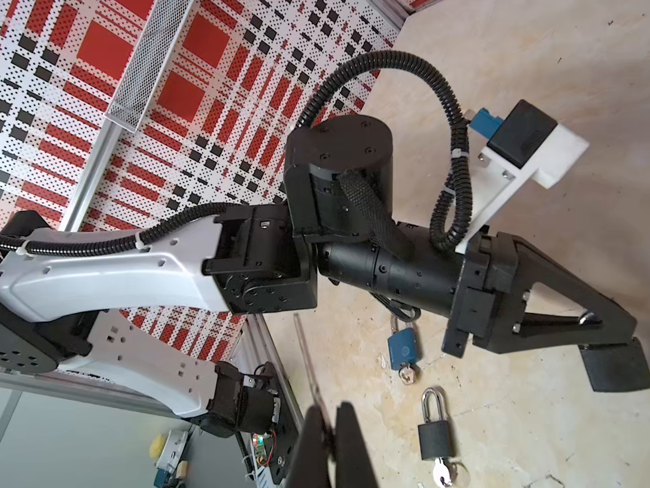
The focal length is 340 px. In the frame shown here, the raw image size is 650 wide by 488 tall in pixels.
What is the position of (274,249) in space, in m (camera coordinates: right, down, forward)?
(-0.038, 0.004, 0.259)

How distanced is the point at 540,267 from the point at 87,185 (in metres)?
0.741

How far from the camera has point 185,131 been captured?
2.289ft

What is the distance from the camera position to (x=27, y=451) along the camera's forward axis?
2.567 feet

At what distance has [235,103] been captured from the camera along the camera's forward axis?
2.360 ft

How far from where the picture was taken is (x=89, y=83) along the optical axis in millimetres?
621

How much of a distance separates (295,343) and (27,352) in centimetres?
38.9

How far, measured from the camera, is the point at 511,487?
0.879 ft

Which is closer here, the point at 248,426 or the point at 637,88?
the point at 637,88

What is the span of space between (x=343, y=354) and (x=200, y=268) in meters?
0.300

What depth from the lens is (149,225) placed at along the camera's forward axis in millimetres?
725

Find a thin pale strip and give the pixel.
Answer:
[306,354]

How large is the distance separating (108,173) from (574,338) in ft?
2.506

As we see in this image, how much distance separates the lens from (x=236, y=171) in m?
0.760

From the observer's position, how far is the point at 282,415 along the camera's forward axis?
1.807 feet

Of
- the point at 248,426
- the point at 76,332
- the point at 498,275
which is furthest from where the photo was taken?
the point at 248,426

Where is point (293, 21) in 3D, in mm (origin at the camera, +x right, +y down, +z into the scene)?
(-67, -449, 717)

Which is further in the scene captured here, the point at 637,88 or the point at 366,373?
the point at 366,373
